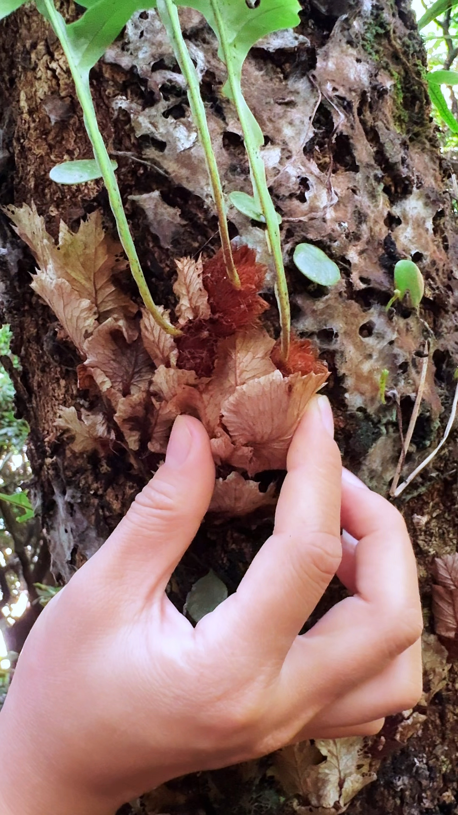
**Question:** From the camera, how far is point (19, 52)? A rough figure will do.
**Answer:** 267mm

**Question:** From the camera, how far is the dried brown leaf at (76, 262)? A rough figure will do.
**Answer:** 237mm

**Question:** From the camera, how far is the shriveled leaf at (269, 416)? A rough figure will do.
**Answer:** 213mm

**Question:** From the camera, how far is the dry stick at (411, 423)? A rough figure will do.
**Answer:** 266mm

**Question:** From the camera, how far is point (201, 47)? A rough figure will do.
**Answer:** 254mm

